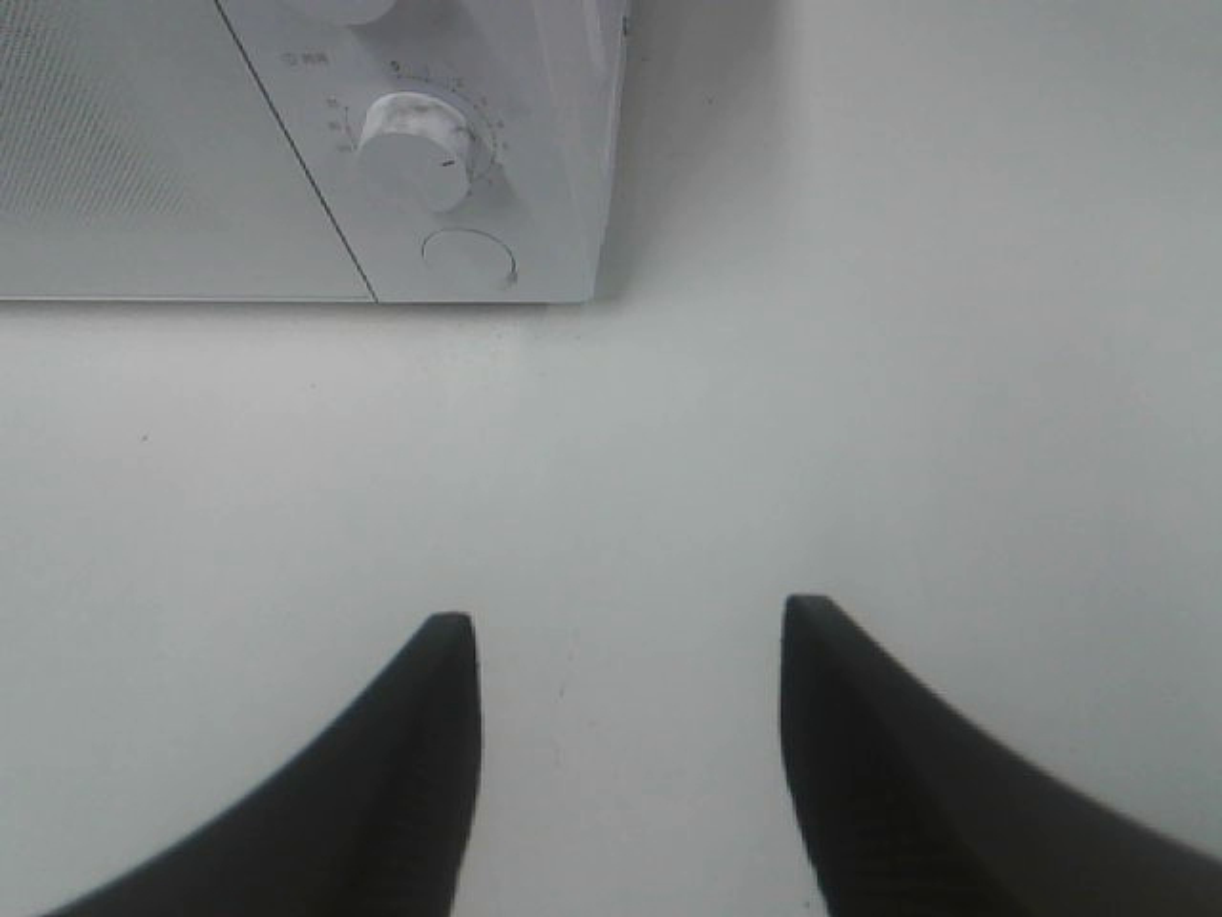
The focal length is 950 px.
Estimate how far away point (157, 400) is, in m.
0.403
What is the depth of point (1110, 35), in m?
0.466
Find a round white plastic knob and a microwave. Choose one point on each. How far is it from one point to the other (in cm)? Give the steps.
Round white plastic knob: at (417, 153), depth ≈ 29.7 cm
Microwave: at (337, 151), depth ≈ 32.0 cm
Offset across the image ≈ 3.2 cm
Depth offset = 32.0 − 29.7 = 2.3 cm
Total distance = √(offset across the image² + depth offset²) = √(3.2² + 2.3²) = 3.9 cm
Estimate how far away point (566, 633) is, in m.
0.342
